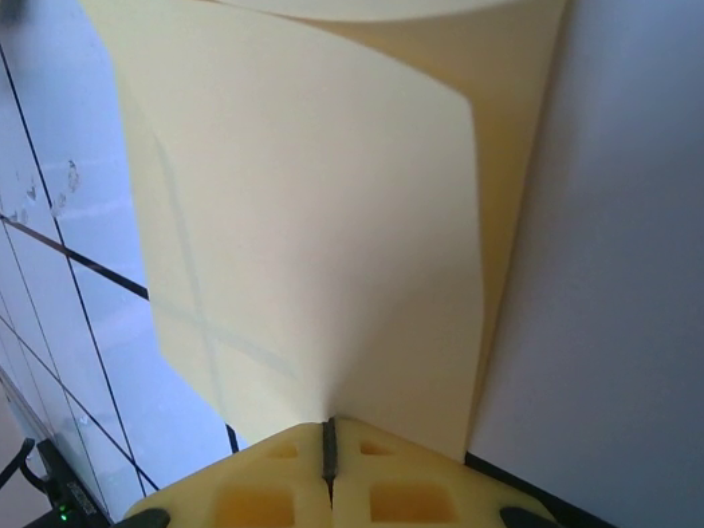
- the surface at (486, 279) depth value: 6.1 centimeters
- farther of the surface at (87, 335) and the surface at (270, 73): The surface at (87, 335)
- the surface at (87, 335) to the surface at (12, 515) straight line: 58.5 centimeters
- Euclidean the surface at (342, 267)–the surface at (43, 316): 24.4 centimeters
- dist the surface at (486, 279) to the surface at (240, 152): 4.6 centimeters
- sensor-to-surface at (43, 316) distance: 26.3 centimeters
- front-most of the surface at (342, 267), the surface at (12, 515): The surface at (342, 267)
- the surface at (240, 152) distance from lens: 8.6 centimeters
